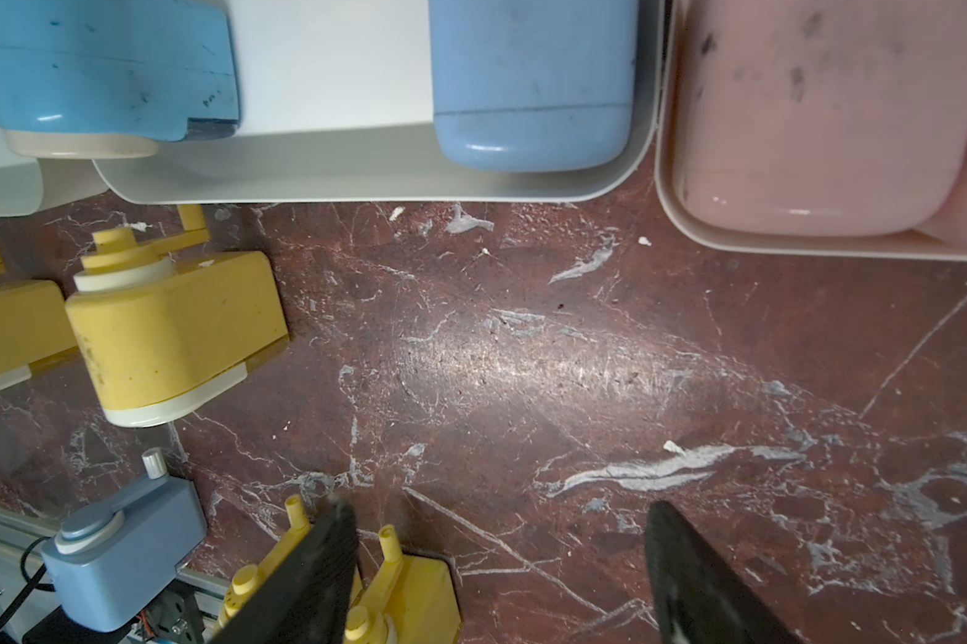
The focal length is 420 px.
Tapping the light blue pencil sharpener @ (120,547) on its left edge sends it which way, toward the centre or away from the centre of the image? -> toward the centre
Does reaching the yellow pencil sharpener @ (177,326) with the camera take a longer move than reaching the light blue pencil sharpener @ (120,547)? -> no
If this photo were flipped horizontally, would the light blue pencil sharpener @ (120,547) appear on the right or left side of the gripper? -> right
To touch the light blue pencil sharpener @ (120,547), would the camera have to travel farther than the yellow pencil sharpener @ (177,326) is from it? -> yes
